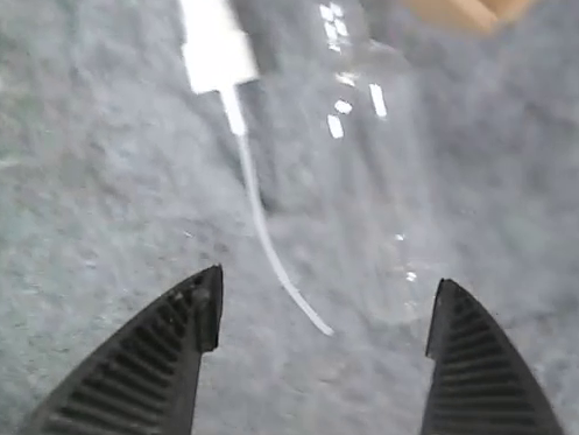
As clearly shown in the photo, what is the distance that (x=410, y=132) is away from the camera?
0.676ft

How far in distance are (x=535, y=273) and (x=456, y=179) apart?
2.20 inches

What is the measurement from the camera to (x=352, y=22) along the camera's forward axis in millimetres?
192

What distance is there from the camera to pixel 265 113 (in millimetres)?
201

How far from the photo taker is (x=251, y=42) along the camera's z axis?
0.193m

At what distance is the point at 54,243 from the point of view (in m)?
0.214

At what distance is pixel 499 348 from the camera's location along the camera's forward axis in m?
0.104

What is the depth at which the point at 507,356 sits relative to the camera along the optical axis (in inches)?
4.01

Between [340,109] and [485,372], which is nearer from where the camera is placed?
[485,372]

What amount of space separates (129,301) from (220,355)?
4.7 cm

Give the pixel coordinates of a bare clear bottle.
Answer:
[372,181]

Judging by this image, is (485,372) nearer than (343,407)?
Yes

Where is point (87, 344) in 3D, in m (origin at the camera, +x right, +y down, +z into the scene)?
(-0.089, 0.056, 0.231)

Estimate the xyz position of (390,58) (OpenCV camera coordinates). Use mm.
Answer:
(38, -59, 197)

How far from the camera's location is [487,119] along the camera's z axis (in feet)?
0.676

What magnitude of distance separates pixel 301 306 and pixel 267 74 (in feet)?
0.324

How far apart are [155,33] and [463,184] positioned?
0.435ft

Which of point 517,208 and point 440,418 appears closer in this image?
point 440,418
